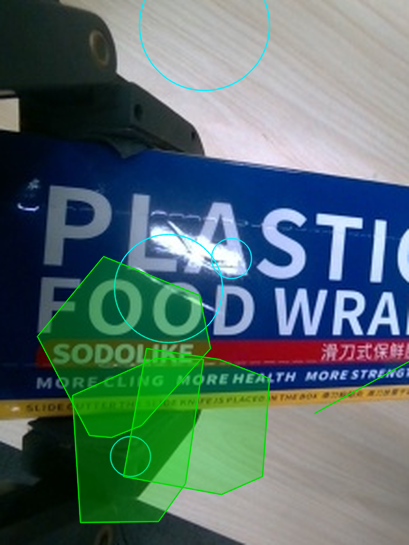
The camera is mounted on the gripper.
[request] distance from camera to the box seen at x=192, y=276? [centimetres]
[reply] 8.6 cm
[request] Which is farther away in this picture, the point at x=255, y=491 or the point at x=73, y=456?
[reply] the point at x=255, y=491
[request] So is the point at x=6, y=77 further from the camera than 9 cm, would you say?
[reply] no
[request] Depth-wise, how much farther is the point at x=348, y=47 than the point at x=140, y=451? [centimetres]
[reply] 17.0 cm
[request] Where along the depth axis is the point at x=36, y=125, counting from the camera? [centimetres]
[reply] 7.5 cm
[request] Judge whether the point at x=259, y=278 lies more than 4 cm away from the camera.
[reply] yes
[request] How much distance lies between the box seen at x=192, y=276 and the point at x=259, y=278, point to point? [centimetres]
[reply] 1.5 cm
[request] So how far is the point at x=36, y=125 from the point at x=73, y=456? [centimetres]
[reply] 6.3 cm
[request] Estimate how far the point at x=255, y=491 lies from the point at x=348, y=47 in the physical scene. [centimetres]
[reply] 31.9 cm
